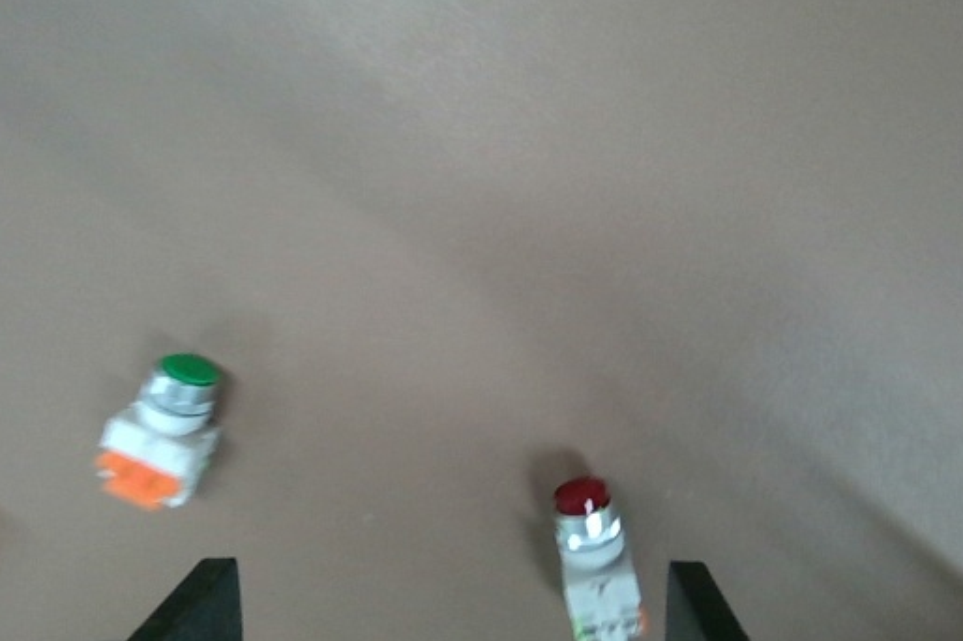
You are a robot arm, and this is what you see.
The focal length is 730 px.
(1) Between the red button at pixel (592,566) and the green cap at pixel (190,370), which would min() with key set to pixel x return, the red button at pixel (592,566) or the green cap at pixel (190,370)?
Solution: the green cap
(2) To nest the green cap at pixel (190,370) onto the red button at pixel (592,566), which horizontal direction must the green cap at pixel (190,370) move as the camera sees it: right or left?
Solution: right
